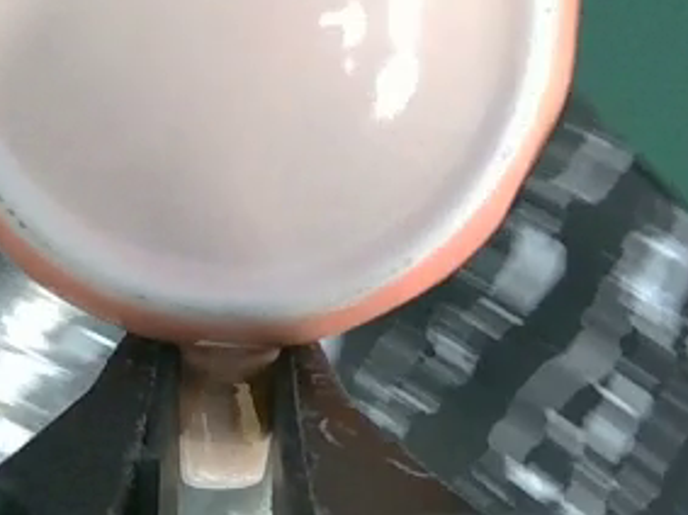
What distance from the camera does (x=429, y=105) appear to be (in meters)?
0.10

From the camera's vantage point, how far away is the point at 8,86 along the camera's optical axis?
0.10 m

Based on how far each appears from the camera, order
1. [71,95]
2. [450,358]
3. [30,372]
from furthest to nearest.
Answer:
[450,358]
[30,372]
[71,95]

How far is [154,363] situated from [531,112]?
5.4 centimetres

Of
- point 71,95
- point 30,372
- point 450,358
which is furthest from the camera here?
point 450,358

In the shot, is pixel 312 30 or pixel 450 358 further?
pixel 450 358

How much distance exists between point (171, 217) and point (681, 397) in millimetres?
301

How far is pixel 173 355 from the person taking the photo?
0.12 m

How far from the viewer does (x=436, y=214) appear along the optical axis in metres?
0.11

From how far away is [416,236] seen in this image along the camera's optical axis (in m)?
0.11

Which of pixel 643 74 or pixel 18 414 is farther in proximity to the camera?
pixel 643 74

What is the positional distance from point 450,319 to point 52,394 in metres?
0.13

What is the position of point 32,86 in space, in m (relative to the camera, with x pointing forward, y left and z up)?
(0.099, 0.034, 0.019)

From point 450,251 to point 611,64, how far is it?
0.23 meters

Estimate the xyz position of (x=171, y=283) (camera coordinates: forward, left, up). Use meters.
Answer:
(0.107, 0.020, -0.003)

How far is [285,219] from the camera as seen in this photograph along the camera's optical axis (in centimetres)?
10.6

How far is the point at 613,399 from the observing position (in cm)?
34.8

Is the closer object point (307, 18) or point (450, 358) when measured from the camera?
point (307, 18)

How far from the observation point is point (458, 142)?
0.11 meters

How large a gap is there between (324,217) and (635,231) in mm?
253

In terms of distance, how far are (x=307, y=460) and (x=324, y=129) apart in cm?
3.5

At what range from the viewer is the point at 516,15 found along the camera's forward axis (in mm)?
105

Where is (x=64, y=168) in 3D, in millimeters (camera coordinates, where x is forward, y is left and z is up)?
(102, 31, 10)
